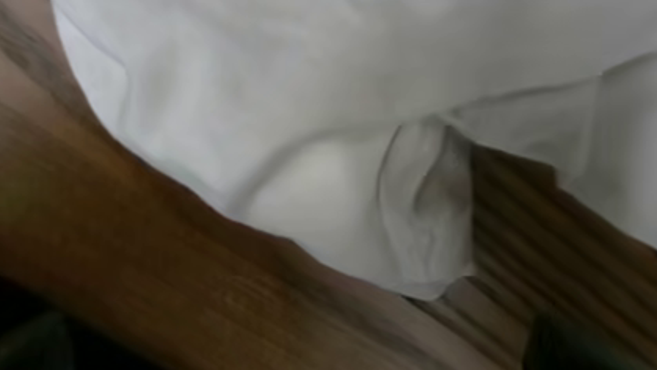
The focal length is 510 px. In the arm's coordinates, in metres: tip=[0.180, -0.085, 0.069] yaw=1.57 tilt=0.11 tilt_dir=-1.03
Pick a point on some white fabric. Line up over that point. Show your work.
White fabric: pixel (317, 21)
Going straight down, the gripper lands at: (322, 136)
Gap right in the picture ~ -0.003 m
Gap up in the picture ~ 0.038 m
Picture right, in the arm's axes = (cos(yaw), sin(yaw)) = (cos(1.57), sin(1.57)) = (0.001, 1.000)
Picture up, in the arm's axes = (-sin(yaw), cos(yaw)) = (-1.000, 0.001)
Move = gap right * picture right + gap up * picture up = -0.003 * (0.001, 1.000) + 0.038 * (-1.000, 0.001) = (-0.038, -0.003) m
Goal = tip + move = (0.180, -0.085) + (-0.038, -0.003) = (0.142, -0.088) m
Distance to move = sqrt((-0.038)**2 + (-0.003)**2) = 0.038 m
Lined up before the move (within 0.02 m)? 0.038 >= 0.02, so no
